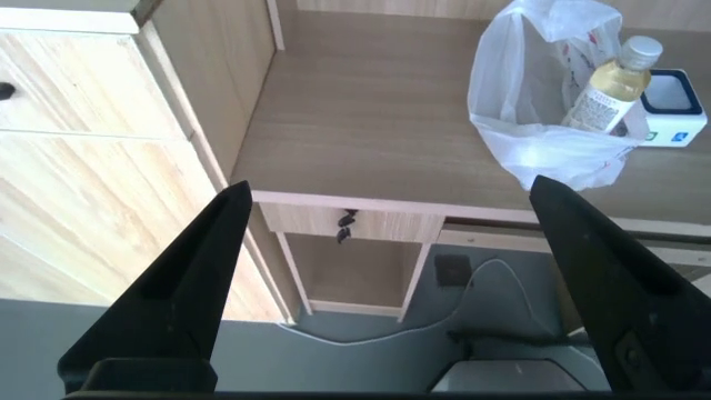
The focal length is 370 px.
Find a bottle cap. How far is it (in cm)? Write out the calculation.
Position in the image: (640, 53)
Endpoints: (637, 69), (645, 37)
Size in pixels = √((645 − 637)² + (69 − 37)²) = 33 px
True size ≈ 3.8 cm
Depth = focal length × true size / size in pixels = 370 × 3.8 / 33 = 42.6 cm
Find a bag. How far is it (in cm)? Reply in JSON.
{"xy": [549, 38], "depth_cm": 58.1}
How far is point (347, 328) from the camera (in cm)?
109.8
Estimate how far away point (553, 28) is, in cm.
57.2
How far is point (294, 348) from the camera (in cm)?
107.2
